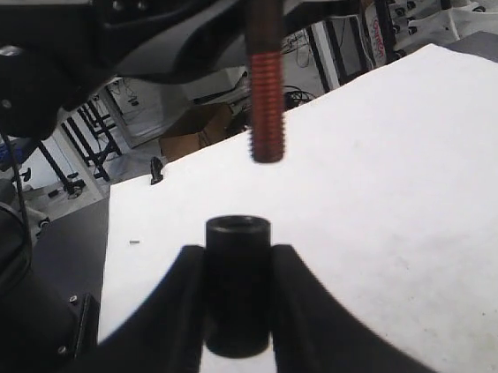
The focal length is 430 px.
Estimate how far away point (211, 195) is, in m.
0.590
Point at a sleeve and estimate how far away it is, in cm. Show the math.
Position in the image: (238, 308)
Endpoints: (238, 215), (238, 358)
Size in pixels = 358 - 215 = 143 px
True size ≈ 3.5 cm
Distance = focal length · true size / size in pixels = 430 · 3.5 / 143 = 10.5 cm
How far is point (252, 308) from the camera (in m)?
0.107
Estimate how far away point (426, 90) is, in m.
0.612
